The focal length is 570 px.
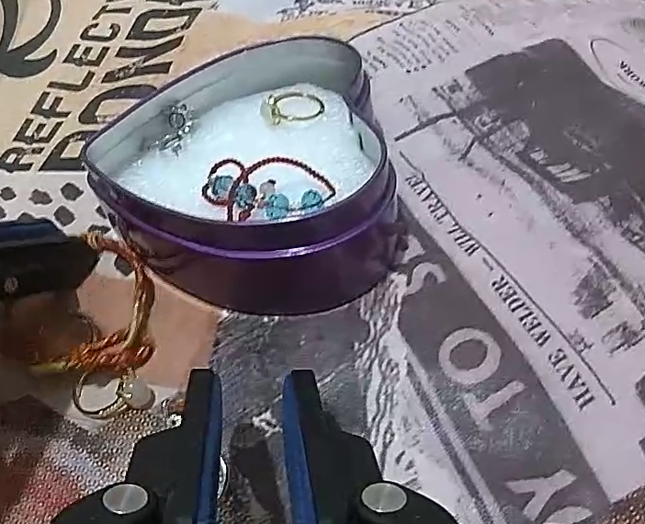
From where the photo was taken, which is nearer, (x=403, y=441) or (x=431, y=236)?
(x=403, y=441)

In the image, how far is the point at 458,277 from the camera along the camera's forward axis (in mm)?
157

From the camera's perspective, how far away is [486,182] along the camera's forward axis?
18.1 centimetres

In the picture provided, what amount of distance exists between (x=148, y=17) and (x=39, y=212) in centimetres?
13.9

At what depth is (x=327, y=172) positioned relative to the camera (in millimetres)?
168

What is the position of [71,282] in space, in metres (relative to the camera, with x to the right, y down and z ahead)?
(-0.083, 0.007, 0.175)

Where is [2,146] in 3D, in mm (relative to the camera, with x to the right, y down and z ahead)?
(-149, -55, 233)

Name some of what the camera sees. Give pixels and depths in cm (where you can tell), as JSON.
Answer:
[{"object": "purple heart-shaped tin", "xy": [288, 278], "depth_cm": 14.8}, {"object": "small ring", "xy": [109, 397]}]

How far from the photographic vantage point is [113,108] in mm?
243

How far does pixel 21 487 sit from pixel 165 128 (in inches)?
5.12

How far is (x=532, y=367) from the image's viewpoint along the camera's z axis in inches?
5.35

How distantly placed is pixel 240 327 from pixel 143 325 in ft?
0.099

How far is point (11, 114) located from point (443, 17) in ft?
0.708

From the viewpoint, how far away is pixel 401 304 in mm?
155

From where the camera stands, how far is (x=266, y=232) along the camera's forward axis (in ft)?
0.452

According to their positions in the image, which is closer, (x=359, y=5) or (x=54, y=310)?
(x=54, y=310)

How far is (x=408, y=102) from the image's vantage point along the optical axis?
21.3 cm

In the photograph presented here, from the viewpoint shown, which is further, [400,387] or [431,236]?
[431,236]
